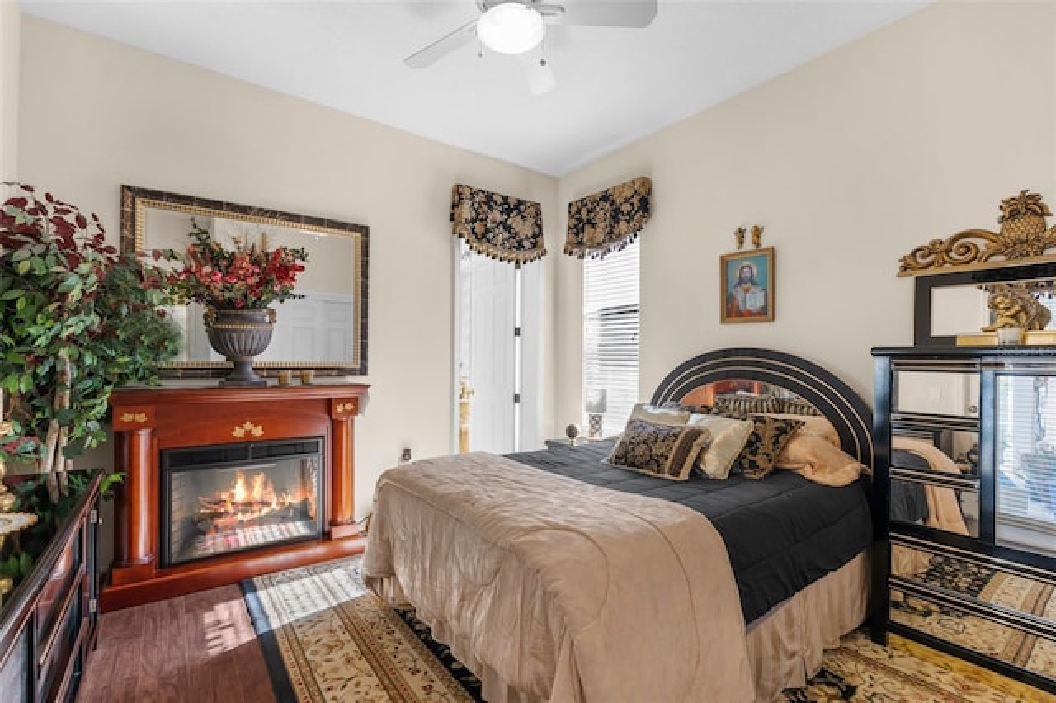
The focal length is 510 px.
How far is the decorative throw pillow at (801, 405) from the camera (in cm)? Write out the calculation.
Opposite edges: (775, 398), (821, 413)
True size ≈ 27.7 cm
Size in the image = √((821 - 775)² + (413 - 398)²) = 48 px
Distance from the camera = focal length · true size / size in the image = 510 · 27.7 / 48 = 294.3 cm
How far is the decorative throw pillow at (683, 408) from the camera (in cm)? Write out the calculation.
Opposite edges: (660, 406), (712, 409)
True size ≈ 31.1 cm
Size in the image = √((712 - 660)² + (409 - 406)²) = 52 px
Distance from the camera = focal length · true size / size in the image = 510 · 31.1 / 52 = 305.0 cm
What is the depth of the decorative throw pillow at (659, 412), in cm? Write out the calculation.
Opposite edges: (631, 411), (690, 416)
True size ≈ 33.8 cm
Size in the image = √((690 - 631)² + (416 - 411)²) = 59 px
Distance from the camera = focal length · true size / size in the image = 510 · 33.8 / 59 = 292.2 cm
